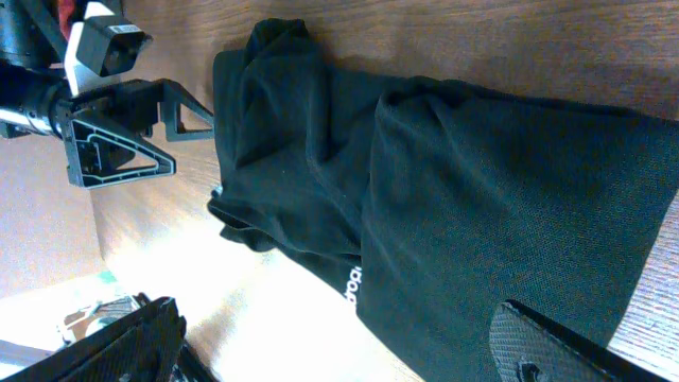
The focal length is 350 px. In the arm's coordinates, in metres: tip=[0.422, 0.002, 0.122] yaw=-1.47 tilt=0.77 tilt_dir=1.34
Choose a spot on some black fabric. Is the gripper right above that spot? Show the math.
Black fabric: pixel (474, 191)
Where the gripper would land: (469, 236)
Gap right in the image ≈ 0.000 m
Gap up in the image ≈ 0.022 m
Image right, in the arm's axes = (cos(yaw), sin(yaw)) = (cos(-1.47), sin(-1.47)) = (0.101, -0.995)
Image up, in the arm's axes = (-sin(yaw), cos(yaw)) = (0.995, 0.101)
Move = gap right · image right + gap up · image up = 0.000 · (0.101, -0.995) + 0.022 · (0.995, 0.101) = (0.022, 0.002) m
Goal = tip + move = (0.422, 0.002) + (0.022, 0.002) = (0.444, 0.004) m
Length of the move = √(0.022² + 0.002²) = 0.022 m
Lined up (within 0.02 m)? 0.022 ≥ 0.02, so no
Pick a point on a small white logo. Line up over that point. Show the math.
Small white logo: pixel (354, 276)
Where the gripper would land: (469, 236)
Gap right in the image ≈ -0.086 m
Gap up in the image ≈ -0.056 m
Image right, in the arm's axes = (cos(yaw), sin(yaw)) = (cos(-1.47), sin(-1.47)) = (0.101, -0.995)
Image up, in the arm's axes = (-sin(yaw), cos(yaw)) = (0.995, 0.101)
Move = gap right · image right + gap up · image up = -0.086 · (0.101, -0.995) + (-0.056) · (0.995, 0.101) = (-0.064, 0.080) m
Goal = tip + move = (0.422, 0.002) + (-0.064, 0.080) = (0.358, 0.082) m
Length of the move = √((-0.064)² + 0.080²) = 0.102 m
Lined up before moving (within 0.02 m)? 0.102 ≥ 0.02, so no
